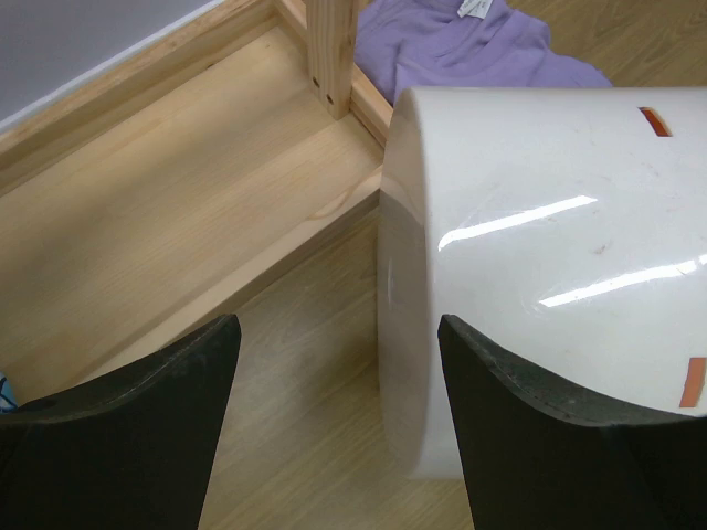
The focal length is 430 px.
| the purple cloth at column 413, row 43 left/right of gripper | right |
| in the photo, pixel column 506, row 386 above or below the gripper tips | below |
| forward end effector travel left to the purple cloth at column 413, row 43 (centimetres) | 37.1 |
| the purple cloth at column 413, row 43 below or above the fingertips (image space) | above |
